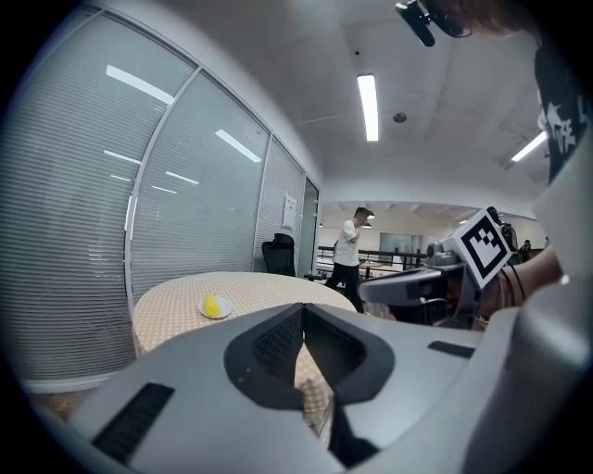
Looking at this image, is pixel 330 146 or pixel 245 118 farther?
pixel 330 146

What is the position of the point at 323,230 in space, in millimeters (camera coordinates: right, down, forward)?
(864, -185, 4582)

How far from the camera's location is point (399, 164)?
2386 mm

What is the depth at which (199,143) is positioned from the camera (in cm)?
76.7

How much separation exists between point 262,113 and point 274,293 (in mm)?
1800

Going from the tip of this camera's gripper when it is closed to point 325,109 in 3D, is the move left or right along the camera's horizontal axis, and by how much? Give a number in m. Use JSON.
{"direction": "right", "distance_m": 0.427}

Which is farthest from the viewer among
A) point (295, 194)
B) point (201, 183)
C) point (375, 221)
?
point (375, 221)

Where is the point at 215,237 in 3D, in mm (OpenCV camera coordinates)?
(-642, 7, 1002)

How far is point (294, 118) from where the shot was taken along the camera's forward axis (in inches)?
72.34

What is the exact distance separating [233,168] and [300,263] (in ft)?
6.533

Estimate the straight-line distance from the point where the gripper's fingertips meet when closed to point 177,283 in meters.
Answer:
0.820

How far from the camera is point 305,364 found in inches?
10.29

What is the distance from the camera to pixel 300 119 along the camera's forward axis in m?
1.947

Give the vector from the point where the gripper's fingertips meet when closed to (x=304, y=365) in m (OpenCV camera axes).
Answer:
(0.007, 0.248, 0.148)

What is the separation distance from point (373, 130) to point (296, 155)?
3.924ft

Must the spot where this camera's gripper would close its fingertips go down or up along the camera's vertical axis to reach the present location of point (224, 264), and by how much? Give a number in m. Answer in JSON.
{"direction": "down", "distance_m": 0.182}

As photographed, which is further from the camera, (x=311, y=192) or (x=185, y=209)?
(x=311, y=192)

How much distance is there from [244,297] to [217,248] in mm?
605

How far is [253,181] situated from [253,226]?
1.470 ft

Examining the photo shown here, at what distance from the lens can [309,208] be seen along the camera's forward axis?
2796 mm

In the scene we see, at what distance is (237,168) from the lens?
1116 millimetres

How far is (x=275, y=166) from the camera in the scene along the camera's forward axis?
1.603m

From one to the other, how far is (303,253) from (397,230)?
11.754 feet

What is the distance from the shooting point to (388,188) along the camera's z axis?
2.519 meters

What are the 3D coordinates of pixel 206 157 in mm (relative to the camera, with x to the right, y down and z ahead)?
(-673, -580, 842)

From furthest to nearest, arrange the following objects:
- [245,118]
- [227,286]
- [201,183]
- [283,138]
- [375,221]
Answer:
[375,221] → [283,138] → [245,118] → [201,183] → [227,286]

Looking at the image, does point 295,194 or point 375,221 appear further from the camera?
point 375,221
